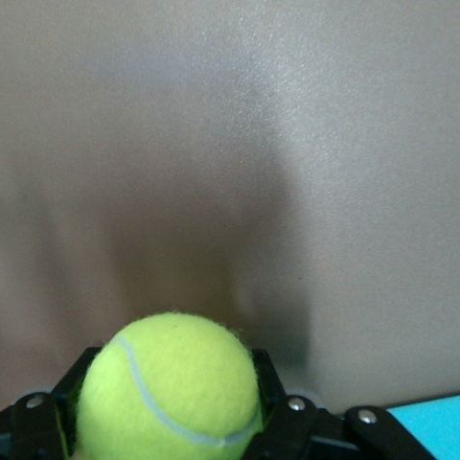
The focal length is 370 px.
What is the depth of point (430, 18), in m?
0.128
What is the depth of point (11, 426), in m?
0.101
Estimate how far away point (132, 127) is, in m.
0.140
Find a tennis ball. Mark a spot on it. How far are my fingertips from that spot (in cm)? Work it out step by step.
Where the fingertips would meet: pixel (179, 366), depth ≈ 16.4 cm
Tennis ball: pixel (170, 392), depth ≈ 11.0 cm
Ahead = object depth - fingertip depth = 11.0 - 16.4 = -5.4 cm
Right of the fingertips ≈ 0.1 cm
Down from the fingertips ≈ -1.2 cm
Straight-line distance = √(ahead² + right² + down²) = √((-5.4)² + 0.1² + (-1.2)²) = 5.5 cm
